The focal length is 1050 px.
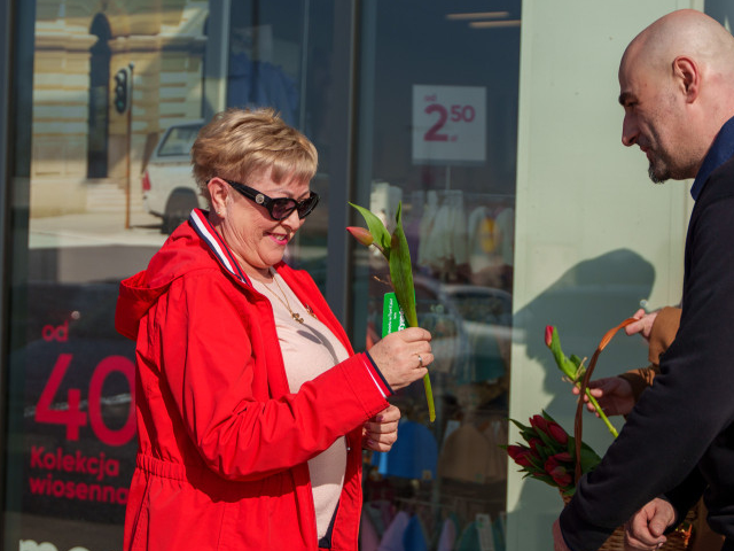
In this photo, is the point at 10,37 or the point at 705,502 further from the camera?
the point at 10,37

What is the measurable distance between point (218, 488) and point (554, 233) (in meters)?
1.88

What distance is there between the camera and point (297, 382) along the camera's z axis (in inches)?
97.5

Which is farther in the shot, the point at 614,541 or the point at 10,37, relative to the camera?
the point at 10,37

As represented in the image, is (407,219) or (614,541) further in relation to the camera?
(407,219)

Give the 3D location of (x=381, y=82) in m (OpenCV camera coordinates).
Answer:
(0.06, -0.76, 4.13)

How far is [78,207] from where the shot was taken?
15.5ft

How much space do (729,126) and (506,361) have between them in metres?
2.09

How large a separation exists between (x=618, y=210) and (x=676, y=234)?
0.22 meters

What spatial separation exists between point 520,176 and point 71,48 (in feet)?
7.19

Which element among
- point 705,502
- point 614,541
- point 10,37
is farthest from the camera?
point 10,37

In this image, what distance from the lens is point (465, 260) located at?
4.09 m

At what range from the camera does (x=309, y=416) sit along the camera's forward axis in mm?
2196

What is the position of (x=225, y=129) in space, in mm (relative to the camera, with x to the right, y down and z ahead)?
(-338, -349, 2497)

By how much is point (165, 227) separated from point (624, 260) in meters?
2.05

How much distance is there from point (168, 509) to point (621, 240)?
6.60 ft

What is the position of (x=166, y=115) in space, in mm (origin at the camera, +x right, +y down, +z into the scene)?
(-890, -712, 4650)

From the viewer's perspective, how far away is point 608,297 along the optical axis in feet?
12.1

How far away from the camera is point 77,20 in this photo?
4723 mm

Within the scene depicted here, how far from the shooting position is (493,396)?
4061 mm

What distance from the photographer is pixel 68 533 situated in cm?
466

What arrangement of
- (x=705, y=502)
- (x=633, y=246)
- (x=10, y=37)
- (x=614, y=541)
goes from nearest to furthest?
(x=705, y=502)
(x=614, y=541)
(x=633, y=246)
(x=10, y=37)

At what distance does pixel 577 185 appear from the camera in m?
3.74
